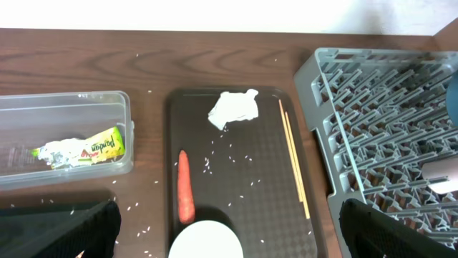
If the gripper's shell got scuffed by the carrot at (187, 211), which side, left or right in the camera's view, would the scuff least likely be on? right
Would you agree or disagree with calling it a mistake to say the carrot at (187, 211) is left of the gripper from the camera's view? disagree
